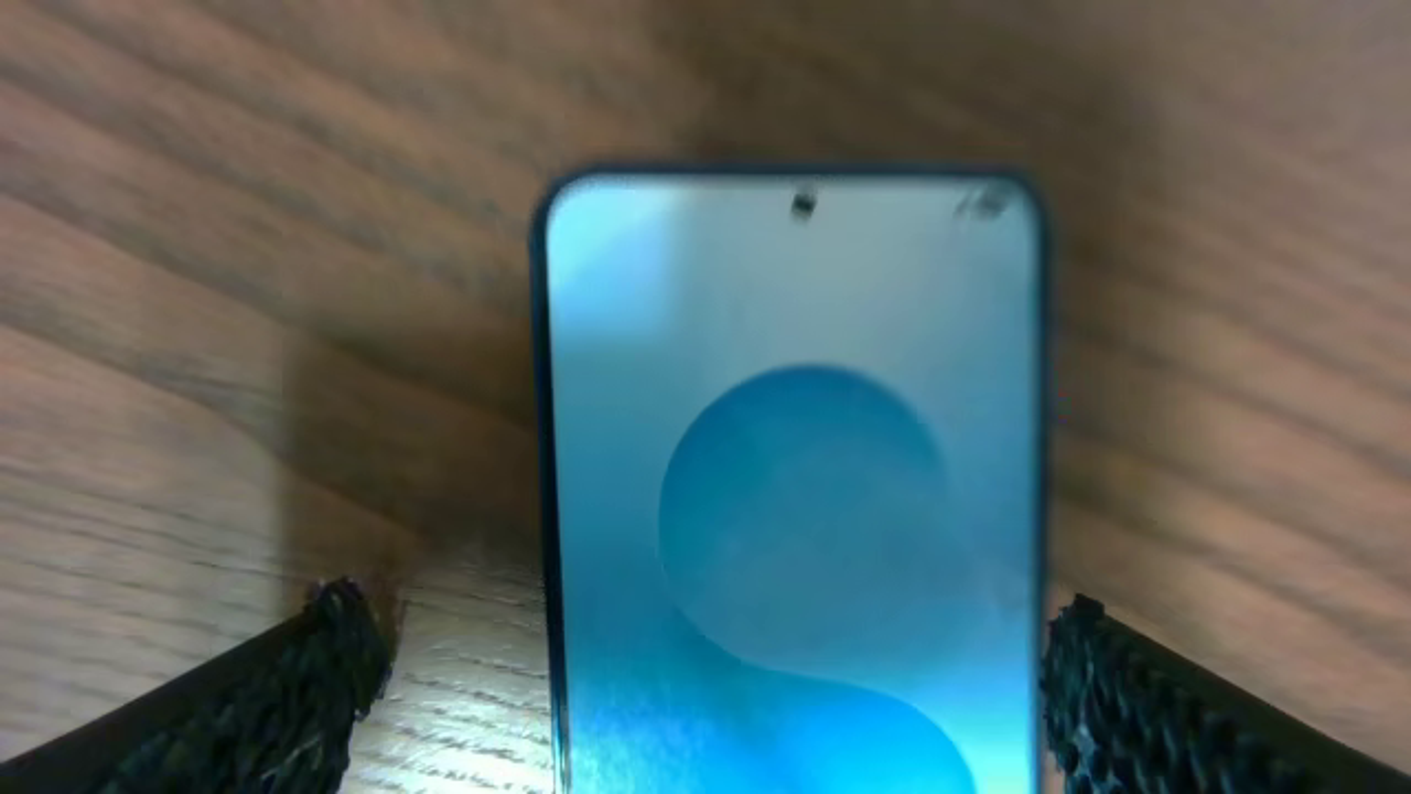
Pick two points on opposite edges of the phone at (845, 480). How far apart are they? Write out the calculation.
Actual size ≈ 7.3 cm
Edges: (545, 480), (1041, 480)
Apparent size = 1041 − 545 = 496 px
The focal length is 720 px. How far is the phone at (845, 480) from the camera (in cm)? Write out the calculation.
Depth = focal length × actual size ÷ apparent size = 720 × 7.3 ÷ 496 = 10.6 cm
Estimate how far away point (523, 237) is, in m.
0.10
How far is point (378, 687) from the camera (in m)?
0.10
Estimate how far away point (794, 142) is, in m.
0.11
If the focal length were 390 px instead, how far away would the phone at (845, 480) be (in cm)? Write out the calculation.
Depth = focal length × actual size ÷ apparent size = 390 × 7.3 ÷ 496 = 5.7 cm
